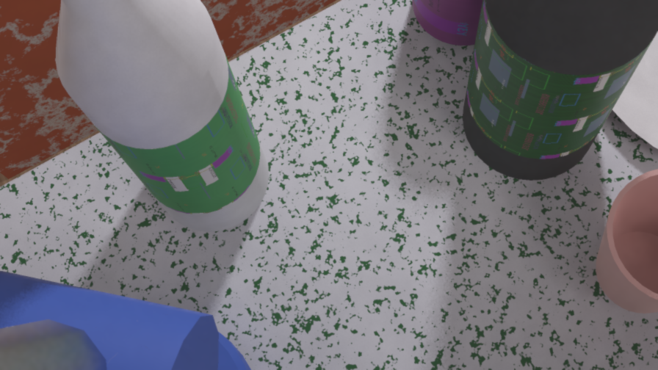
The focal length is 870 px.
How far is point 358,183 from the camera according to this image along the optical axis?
57.5cm

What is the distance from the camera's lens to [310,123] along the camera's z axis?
591mm

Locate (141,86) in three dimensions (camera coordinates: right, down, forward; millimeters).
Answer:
(-83, -43, 383)

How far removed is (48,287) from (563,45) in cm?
25.6

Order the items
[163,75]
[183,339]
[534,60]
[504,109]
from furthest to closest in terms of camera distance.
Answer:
[504,109] → [534,60] → [163,75] → [183,339]

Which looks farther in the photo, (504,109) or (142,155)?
(504,109)

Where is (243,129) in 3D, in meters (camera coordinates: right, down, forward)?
(-0.048, -0.031, 0.486)

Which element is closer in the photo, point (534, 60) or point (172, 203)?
point (534, 60)

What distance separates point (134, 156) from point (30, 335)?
142 mm

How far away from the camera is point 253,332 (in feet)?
1.797

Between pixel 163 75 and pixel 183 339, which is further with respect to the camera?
pixel 163 75

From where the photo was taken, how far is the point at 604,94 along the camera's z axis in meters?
0.451

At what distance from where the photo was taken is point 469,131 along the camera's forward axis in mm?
565

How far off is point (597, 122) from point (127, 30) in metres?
0.275

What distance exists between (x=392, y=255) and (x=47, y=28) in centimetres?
66.5

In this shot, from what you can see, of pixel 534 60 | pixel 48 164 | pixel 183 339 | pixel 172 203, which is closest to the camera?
pixel 183 339

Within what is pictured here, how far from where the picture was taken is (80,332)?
353 millimetres

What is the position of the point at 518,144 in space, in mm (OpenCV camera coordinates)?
(113, -24, 517)

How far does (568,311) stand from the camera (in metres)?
0.538

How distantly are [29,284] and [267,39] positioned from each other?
0.996m

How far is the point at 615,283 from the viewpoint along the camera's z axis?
49.2 cm

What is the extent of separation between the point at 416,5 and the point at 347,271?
0.614ft

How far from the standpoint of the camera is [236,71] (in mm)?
608
